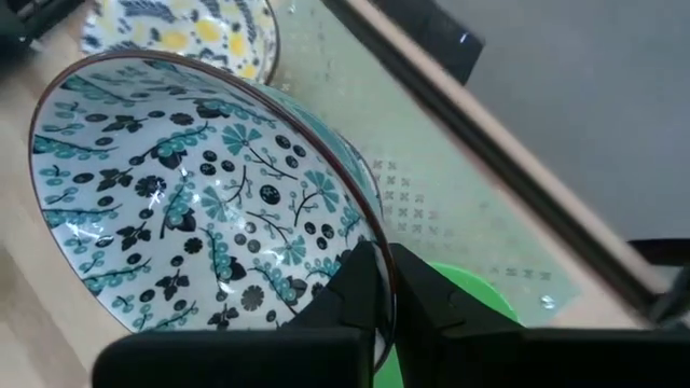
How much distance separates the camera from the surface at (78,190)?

Approx. 0.133 metres.

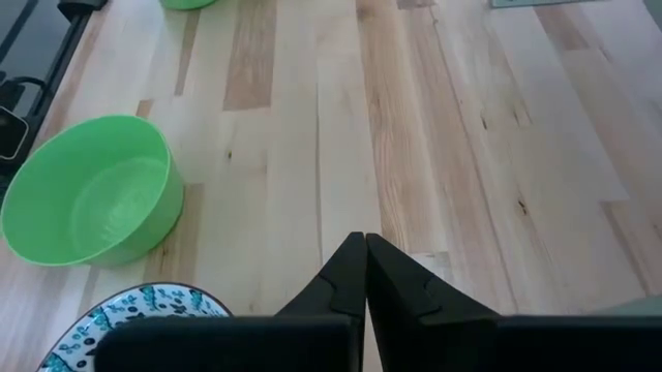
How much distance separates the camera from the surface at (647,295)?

Approx. 0.210 metres.

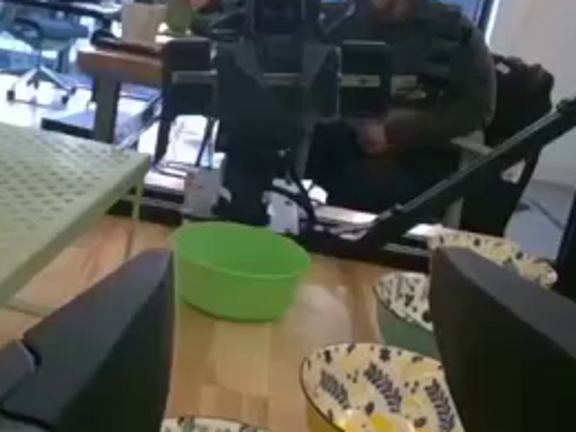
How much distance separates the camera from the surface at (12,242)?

Approx. 0.308 metres.

